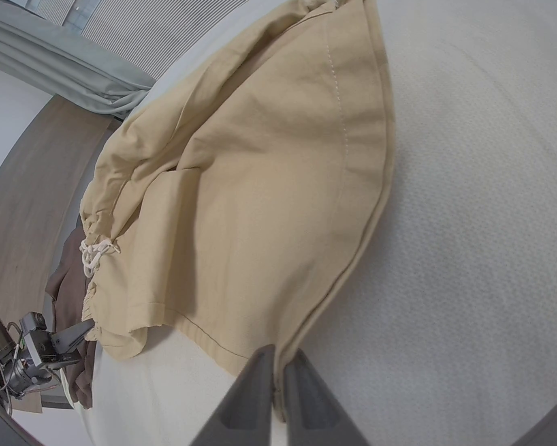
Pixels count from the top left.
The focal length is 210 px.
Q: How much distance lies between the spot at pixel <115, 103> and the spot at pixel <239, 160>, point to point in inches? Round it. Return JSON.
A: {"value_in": 50}
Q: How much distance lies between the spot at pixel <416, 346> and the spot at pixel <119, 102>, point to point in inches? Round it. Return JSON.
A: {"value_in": 55}
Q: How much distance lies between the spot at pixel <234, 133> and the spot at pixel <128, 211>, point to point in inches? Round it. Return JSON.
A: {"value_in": 7}
